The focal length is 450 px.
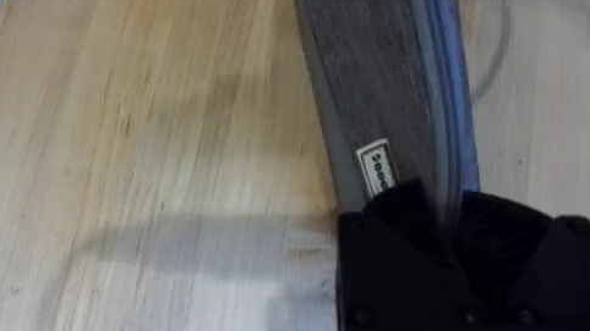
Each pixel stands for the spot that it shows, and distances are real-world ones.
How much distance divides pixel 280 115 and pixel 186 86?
0.057 m

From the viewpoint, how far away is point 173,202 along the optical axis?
0.251 meters

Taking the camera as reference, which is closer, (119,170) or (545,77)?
(119,170)

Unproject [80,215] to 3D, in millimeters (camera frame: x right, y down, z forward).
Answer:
(-114, 27, 247)

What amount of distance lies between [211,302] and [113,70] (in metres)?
0.143

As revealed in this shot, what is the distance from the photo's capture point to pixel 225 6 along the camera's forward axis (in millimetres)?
277

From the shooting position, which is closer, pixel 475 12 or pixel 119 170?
pixel 119 170

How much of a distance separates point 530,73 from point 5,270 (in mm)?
322

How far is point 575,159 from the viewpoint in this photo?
0.266 metres

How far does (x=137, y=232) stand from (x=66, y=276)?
41 mm

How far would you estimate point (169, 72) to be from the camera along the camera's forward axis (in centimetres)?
26.6

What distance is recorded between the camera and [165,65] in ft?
0.876

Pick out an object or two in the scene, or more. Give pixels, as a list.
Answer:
- fabric (382, 82)

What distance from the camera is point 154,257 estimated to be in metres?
0.244

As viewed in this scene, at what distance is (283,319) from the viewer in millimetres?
240

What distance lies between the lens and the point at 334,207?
254 millimetres

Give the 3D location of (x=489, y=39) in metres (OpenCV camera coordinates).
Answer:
(0.125, -0.081, 0.280)
